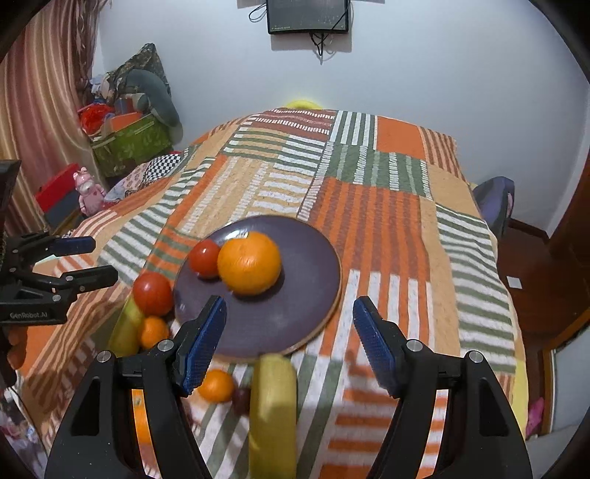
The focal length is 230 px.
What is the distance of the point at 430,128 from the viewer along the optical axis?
3.103ft

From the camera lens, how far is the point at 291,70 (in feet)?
3.12

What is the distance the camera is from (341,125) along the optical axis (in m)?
0.48

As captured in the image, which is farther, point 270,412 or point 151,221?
point 151,221

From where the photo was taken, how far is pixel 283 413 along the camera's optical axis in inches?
5.29

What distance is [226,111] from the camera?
1213 mm

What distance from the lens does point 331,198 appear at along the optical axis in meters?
0.36

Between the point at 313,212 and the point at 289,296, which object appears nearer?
the point at 289,296

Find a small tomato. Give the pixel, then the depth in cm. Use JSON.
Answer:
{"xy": [204, 257], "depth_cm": 24.3}

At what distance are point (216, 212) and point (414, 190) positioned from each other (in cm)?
34.0

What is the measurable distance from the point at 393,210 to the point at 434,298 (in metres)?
0.16

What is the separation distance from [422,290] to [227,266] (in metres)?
0.21

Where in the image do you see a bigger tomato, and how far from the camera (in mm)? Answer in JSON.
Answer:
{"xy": [152, 293], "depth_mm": 201}

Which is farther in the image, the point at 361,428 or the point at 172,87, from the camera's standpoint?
the point at 172,87

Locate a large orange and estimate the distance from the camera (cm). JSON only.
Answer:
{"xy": [249, 264], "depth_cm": 21.3}

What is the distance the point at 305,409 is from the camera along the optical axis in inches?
6.05

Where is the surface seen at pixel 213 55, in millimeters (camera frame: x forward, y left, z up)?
(938, 440, 1110)

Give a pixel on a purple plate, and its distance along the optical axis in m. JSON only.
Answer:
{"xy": [302, 287], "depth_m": 0.238}

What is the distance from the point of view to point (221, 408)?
156 millimetres

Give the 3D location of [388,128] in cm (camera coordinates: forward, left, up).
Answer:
(46.7, -24.4, 28.3)

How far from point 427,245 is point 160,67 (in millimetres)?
1738
